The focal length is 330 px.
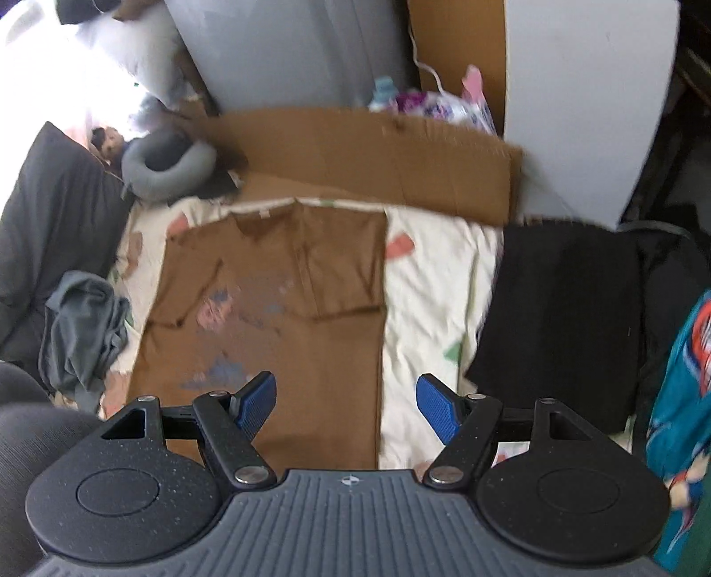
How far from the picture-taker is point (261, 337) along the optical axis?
0.600 metres

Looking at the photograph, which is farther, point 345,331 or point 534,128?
point 345,331

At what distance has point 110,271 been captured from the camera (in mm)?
821

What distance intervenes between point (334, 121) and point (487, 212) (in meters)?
0.340

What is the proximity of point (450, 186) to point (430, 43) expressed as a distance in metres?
0.387

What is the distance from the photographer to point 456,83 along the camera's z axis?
63.4cm

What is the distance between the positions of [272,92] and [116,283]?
683mm

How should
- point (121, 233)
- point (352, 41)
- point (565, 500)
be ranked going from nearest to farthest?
point (565, 500) < point (352, 41) < point (121, 233)

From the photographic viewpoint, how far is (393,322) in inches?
21.93

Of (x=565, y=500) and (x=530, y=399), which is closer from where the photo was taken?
(x=565, y=500)

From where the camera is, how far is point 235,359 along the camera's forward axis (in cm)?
58.9

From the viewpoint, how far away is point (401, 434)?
458 mm

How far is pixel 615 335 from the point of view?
0.370 m

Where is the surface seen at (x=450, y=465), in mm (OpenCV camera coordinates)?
(19, 33, 59)

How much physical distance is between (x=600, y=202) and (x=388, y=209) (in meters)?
0.427

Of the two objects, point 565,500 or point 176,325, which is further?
point 176,325

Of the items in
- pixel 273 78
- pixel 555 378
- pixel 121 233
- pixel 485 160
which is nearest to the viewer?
pixel 555 378

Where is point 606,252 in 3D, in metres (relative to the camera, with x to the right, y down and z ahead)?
(0.405, -0.082, 0.413)

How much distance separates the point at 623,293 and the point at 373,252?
0.453 meters

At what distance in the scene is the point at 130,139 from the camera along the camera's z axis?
0.789 metres

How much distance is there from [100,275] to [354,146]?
82.7 cm

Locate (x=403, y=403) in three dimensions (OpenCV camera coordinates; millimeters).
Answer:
(74, 149, 478)

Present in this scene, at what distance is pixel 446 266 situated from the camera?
579mm
